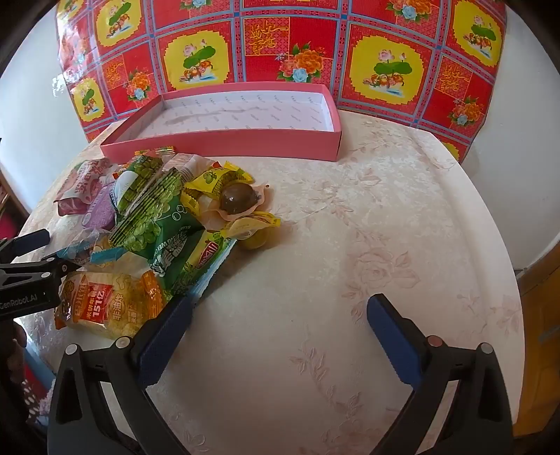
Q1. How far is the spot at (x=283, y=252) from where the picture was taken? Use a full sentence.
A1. Judging by eye, the spot at (x=283, y=252) is 0.135 meters from the camera.

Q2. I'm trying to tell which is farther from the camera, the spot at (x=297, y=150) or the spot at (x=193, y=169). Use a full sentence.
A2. Depth comparison of the spot at (x=297, y=150) and the spot at (x=193, y=169): the farther is the spot at (x=297, y=150).

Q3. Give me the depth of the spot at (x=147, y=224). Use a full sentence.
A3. The distance between the lens and the spot at (x=147, y=224) is 0.097 meters.

